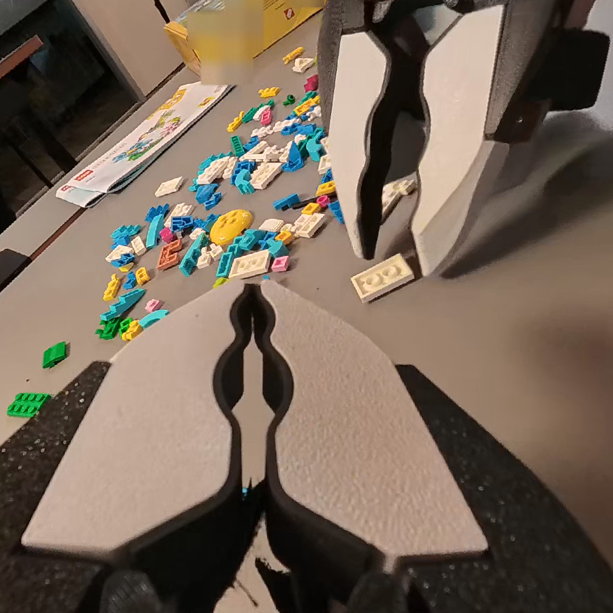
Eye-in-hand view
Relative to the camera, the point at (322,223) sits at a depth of 28cm.
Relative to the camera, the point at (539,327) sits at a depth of 18cm.
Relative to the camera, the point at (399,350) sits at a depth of 20cm.
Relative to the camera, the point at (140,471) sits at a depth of 7cm.
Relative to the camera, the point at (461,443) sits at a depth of 8cm.
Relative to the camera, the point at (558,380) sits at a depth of 16cm.
